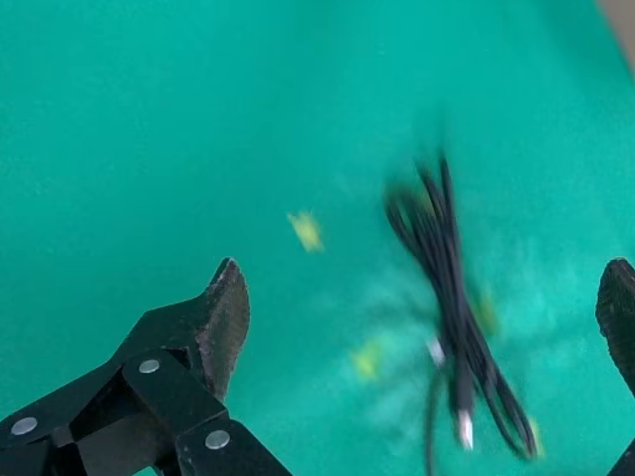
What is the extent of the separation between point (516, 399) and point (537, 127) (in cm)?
14.4

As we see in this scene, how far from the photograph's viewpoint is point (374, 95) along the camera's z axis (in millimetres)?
273

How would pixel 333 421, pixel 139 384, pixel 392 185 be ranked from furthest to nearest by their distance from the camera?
pixel 392 185
pixel 333 421
pixel 139 384

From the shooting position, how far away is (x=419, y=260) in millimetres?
252

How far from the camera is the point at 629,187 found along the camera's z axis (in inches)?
11.01

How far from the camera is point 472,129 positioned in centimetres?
27.5

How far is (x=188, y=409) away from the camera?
0.091 meters

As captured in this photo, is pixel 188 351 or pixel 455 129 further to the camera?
pixel 455 129

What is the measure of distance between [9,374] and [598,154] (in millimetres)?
294

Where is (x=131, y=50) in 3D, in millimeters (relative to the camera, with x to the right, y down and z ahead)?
(-85, -87, 263)

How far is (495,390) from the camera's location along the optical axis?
0.240 metres

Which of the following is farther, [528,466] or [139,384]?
[528,466]

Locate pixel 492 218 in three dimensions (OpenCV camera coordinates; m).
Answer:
(0.088, -0.010, 0.263)

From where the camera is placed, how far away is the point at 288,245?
246 mm

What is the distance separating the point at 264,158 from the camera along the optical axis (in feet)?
0.839

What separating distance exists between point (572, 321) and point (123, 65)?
0.802 ft

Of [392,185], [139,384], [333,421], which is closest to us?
[139,384]

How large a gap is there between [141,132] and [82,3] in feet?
0.232

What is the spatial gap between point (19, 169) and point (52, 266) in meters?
0.044

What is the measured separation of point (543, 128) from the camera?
282 mm

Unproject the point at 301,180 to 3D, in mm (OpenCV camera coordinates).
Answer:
(-7, -26, 255)

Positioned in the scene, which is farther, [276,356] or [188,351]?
[276,356]

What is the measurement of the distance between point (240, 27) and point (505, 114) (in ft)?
0.468
